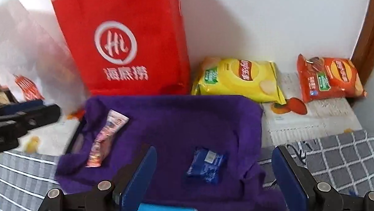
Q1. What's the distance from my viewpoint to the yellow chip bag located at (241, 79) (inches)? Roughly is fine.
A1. 15

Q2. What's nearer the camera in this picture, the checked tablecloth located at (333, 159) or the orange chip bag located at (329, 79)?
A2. checked tablecloth

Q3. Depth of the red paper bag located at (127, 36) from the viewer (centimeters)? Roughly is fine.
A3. 28

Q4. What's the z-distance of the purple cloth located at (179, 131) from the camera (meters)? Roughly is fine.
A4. 0.33

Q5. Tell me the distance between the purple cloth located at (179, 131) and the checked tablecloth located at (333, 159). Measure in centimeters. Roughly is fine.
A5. 28

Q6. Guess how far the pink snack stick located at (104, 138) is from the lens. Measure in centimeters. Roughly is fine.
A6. 30

